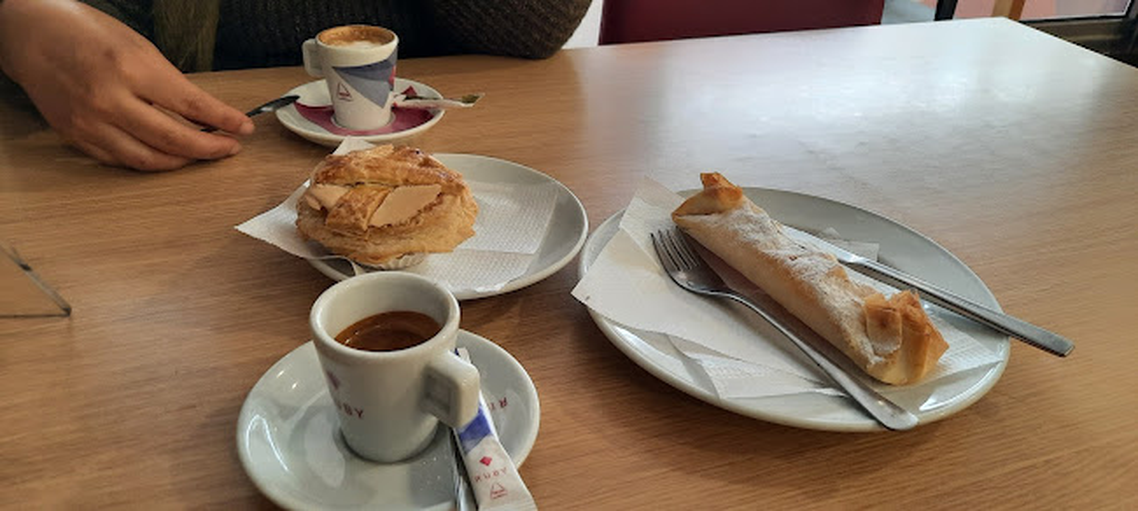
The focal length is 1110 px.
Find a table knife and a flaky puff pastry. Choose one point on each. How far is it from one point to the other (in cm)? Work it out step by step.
Table knife: pixel (944, 296), depth ~ 54.3 cm
Flaky puff pastry: pixel (813, 286), depth ~ 52.5 cm
Offset in the image plane ~ 6.8 cm
Depth offset = 54.3 - 52.5 = 1.8 cm
Straight-line distance = sqrt(offset in the image plane**2 + depth offset**2) = sqrt(6.8**2 + 1.8**2) = 7.0 cm
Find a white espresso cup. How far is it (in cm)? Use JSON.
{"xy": [393, 377], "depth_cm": 42.2}
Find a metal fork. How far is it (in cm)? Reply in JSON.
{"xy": [715, 286], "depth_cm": 56.6}
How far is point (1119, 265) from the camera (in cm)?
62.4
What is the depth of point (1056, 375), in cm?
52.8
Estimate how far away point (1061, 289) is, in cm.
59.6
